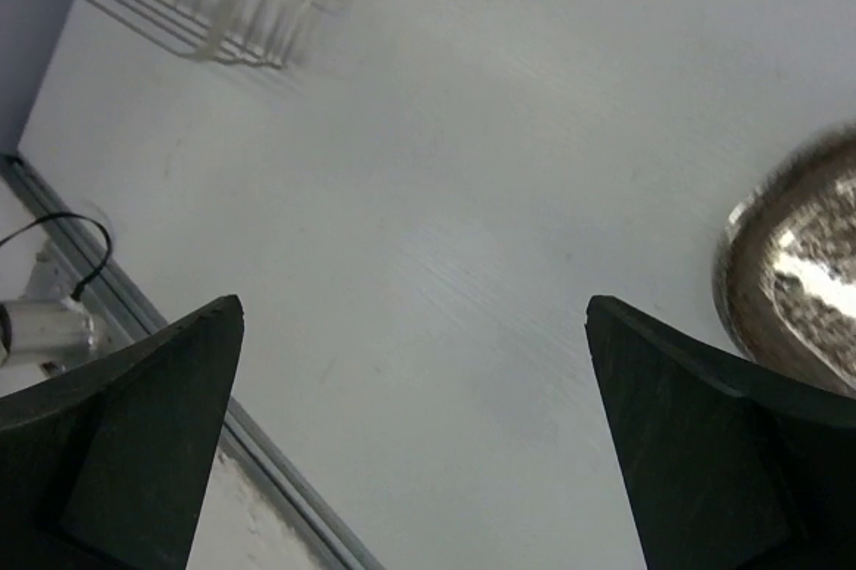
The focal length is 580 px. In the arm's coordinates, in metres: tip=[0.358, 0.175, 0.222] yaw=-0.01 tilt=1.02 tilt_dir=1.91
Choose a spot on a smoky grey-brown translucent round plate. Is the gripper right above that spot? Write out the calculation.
Smoky grey-brown translucent round plate: at (799, 260)
Spot straight below the gripper: (603, 286)
Offset right in the image ≈ 0.101 m
Offset up in the image ≈ 0.013 m
Image right, in the arm's axes = (cos(yaw), sin(yaw)) = (cos(-0.01), sin(-0.01)) = (1.000, -0.010)
Image up, in the arm's axes = (-sin(yaw), cos(yaw)) = (0.010, 1.000)
Move = offset right * image right + offset up * image up = 0.101 * (1.000, -0.010) + 0.013 * (0.010, 1.000) = (0.101, 0.012) m
Goal = tip + move = (0.358, 0.175) + (0.101, 0.012) = (0.459, 0.187) m
Length of the move = sqrt(0.101^2 + 0.012^2) = 0.102 m
Lined up (within 0.02 m)? 0.102 >= 0.02, so no
